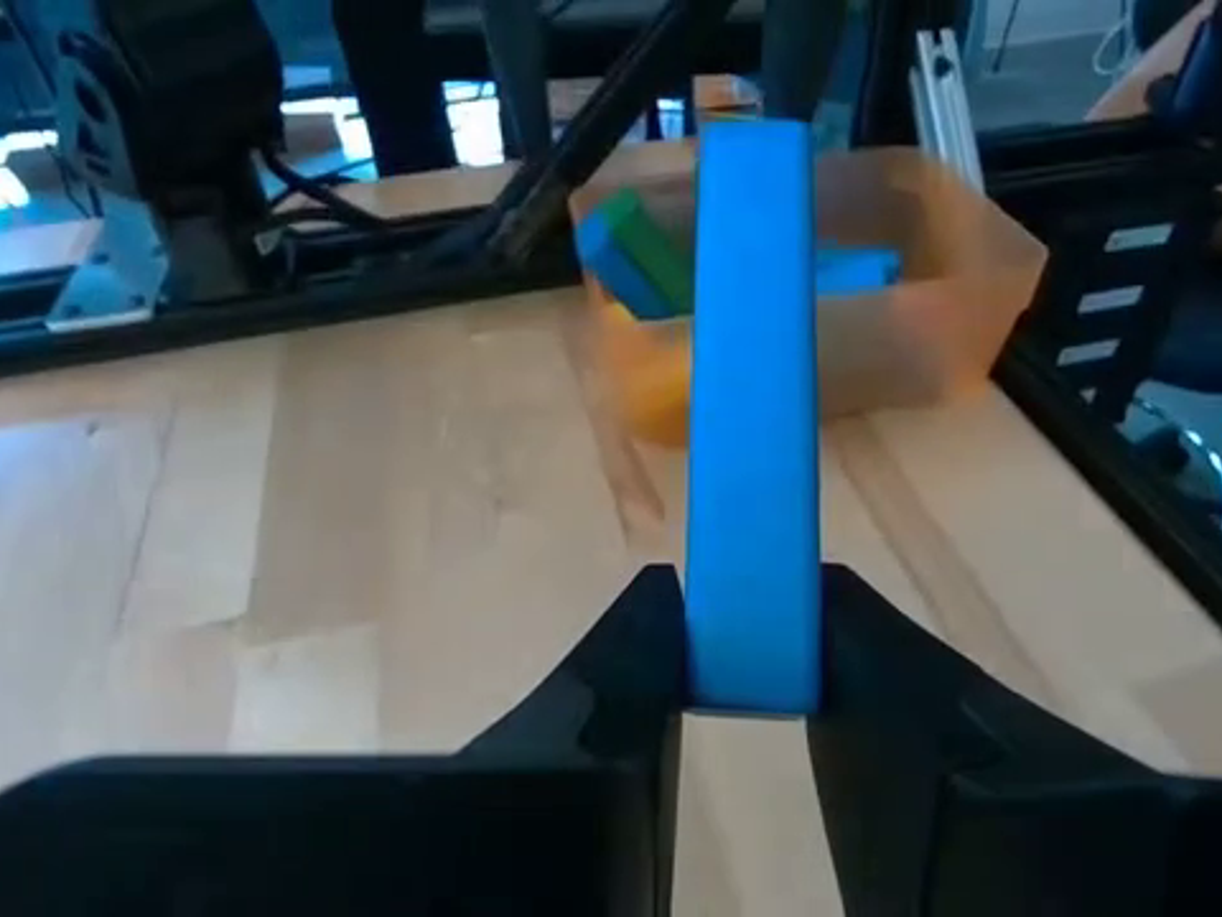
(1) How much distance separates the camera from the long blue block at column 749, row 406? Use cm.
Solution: About 10.3 cm.
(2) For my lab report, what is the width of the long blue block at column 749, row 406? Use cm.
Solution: About 1.5 cm.
